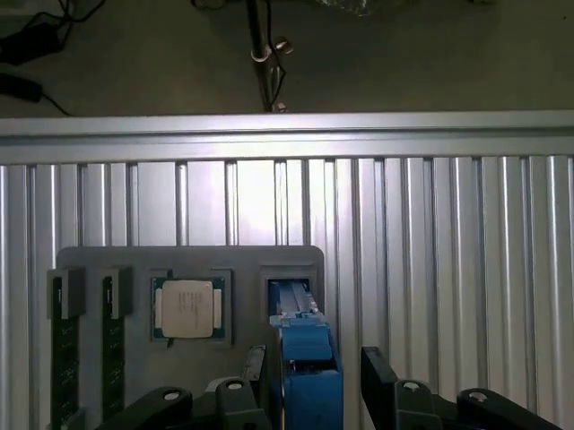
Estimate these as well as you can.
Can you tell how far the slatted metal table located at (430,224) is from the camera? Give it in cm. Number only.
28.5
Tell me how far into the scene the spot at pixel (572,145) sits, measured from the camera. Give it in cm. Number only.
28.9
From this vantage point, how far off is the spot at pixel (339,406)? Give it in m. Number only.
0.117
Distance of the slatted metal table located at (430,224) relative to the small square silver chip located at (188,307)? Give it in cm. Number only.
19.9
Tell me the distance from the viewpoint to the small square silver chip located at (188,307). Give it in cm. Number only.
25.3
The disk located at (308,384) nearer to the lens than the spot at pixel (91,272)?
yes
